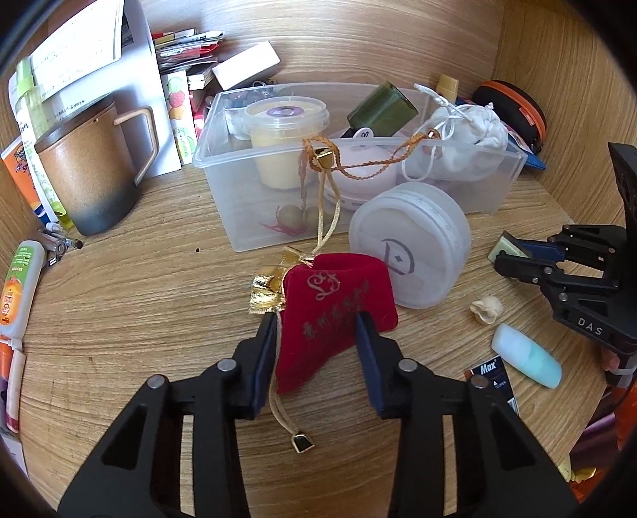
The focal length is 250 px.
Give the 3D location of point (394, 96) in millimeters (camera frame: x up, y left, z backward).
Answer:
(131, -62, -162)

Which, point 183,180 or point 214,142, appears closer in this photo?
point 214,142

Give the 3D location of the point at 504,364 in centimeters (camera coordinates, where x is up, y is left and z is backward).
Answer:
(-6.8, -11.8, -11.1)

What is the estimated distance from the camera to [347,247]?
165 mm

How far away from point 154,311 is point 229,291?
0.173 feet

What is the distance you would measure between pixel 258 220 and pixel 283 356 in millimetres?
79

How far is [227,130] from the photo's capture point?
0.223 metres

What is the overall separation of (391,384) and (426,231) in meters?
0.065

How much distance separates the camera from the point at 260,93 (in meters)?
0.203

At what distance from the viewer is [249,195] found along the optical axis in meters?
0.123

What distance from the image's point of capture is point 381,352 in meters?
0.084

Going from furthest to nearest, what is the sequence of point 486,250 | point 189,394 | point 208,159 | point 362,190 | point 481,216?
point 481,216 > point 486,250 > point 362,190 > point 208,159 > point 189,394

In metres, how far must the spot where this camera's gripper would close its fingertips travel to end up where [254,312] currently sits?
0.035

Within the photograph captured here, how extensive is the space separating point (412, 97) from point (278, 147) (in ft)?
0.783

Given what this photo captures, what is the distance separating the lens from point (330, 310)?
0.107 meters

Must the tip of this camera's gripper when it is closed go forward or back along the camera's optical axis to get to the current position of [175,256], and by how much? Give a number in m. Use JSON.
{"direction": "forward", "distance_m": 0.022}

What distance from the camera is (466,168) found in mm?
148

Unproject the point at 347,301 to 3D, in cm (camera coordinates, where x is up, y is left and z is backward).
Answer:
(-2.0, -1.3, -11.1)

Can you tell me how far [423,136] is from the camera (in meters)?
0.119

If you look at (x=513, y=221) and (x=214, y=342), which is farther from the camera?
(x=513, y=221)

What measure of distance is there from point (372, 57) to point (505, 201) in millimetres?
282

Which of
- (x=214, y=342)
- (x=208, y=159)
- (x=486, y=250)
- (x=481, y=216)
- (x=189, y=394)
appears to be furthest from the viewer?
(x=481, y=216)

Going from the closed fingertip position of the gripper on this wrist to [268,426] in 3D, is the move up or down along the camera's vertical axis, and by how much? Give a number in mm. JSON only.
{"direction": "down", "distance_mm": 45}

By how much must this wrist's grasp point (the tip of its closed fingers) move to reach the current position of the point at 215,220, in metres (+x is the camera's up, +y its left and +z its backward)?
(0.063, 0.080, -0.047)

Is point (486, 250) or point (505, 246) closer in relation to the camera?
point (505, 246)

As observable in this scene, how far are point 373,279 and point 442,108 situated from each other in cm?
13.5

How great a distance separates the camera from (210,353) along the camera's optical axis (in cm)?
11.4
